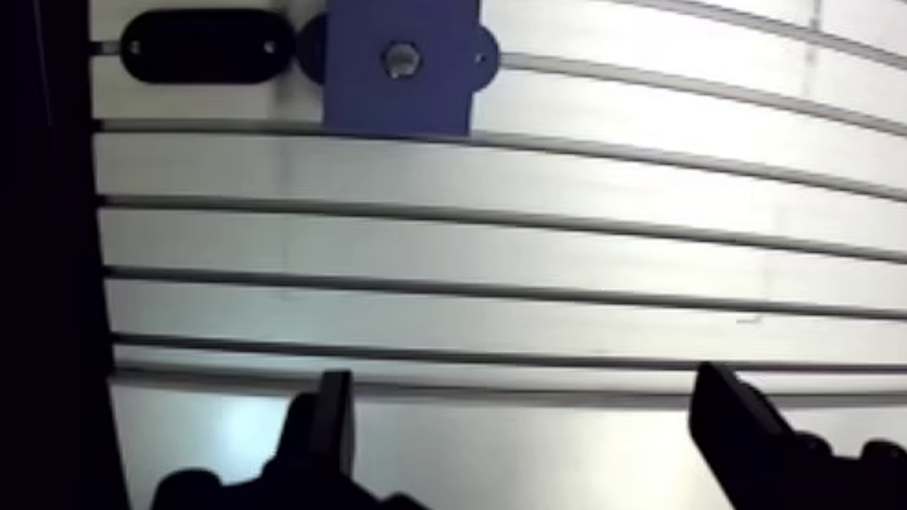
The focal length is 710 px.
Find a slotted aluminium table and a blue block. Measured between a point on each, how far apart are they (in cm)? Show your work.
Slotted aluminium table: pixel (546, 281), depth ~ 45.8 cm
Blue block: pixel (426, 96), depth ~ 34.1 cm
Gap across the image ~ 12.1 cm
Depth gap = 45.8 - 34.1 = 11.7 cm
Straight-line distance = sqrt(gap across the image**2 + depth gap**2) = sqrt(12.1**2 + 11.7**2) = 16.8 cm
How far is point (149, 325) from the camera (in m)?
0.464
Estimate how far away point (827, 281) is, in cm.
46.3
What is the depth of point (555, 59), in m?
0.404
